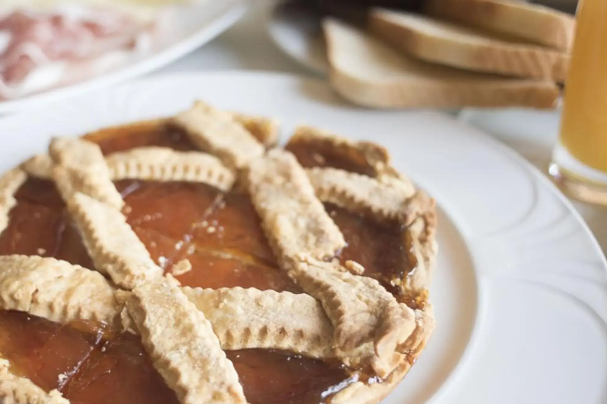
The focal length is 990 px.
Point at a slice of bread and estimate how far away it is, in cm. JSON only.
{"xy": [418, 78], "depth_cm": 48.8}
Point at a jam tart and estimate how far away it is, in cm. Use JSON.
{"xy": [191, 288], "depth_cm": 37.2}
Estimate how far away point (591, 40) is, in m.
0.419
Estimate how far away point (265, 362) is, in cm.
35.3
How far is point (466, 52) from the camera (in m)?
0.476
